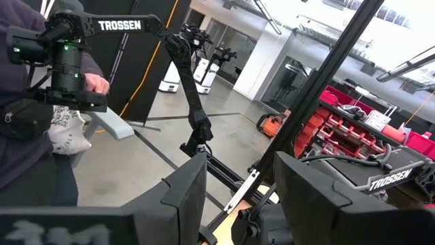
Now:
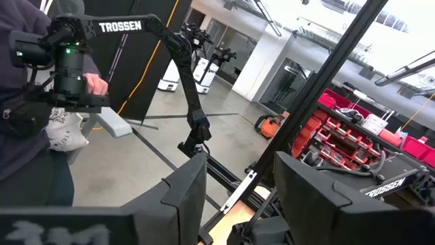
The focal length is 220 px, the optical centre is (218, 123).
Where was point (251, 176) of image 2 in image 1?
[253, 175]
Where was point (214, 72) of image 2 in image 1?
[215, 72]
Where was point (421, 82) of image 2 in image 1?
[423, 77]
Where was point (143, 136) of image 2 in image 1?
[145, 138]
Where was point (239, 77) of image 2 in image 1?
[240, 77]
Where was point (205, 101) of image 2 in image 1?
[206, 102]
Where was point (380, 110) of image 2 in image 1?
[382, 106]
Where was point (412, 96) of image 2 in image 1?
[415, 92]
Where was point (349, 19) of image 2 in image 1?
[348, 15]
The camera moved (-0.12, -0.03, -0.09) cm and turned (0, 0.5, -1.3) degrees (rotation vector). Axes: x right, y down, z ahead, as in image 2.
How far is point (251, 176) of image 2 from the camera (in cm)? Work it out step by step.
Match in image 1: (253, 175)
Lens distortion: small
Corrected for the turn = (253, 175) rotated by (0, -0.5, 1.3) degrees = (250, 176)
Shift in x = 250 - 251 = -1 px, too small to triangulate
Depth by eye ≈ 67.1 cm
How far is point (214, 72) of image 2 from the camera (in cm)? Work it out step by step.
Match in image 1: (215, 72)
Lens distortion: small
Corrected for the turn = (215, 72) rotated by (0, -0.5, 1.3) degrees = (214, 72)
Shift in x = 214 - 214 = 0 px, too small to triangulate
Depth by eye ≈ 487.7 cm
